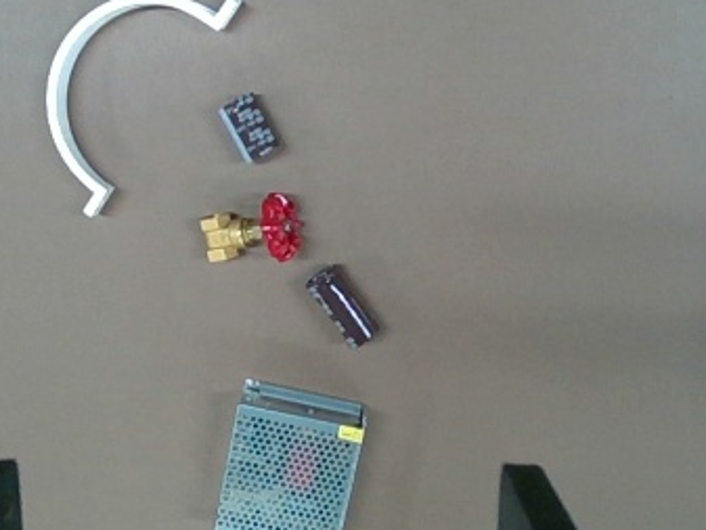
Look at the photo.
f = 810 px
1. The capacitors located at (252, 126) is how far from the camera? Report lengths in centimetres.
59.4 centimetres or so.
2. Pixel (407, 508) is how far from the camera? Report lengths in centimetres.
Estimated at 68.6 centimetres.
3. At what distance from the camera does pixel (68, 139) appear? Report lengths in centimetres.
60.2 centimetres from the camera.
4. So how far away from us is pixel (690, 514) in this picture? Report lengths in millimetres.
Maybe 687 millimetres.
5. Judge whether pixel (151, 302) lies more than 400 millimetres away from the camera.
yes
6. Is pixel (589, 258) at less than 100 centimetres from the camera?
yes
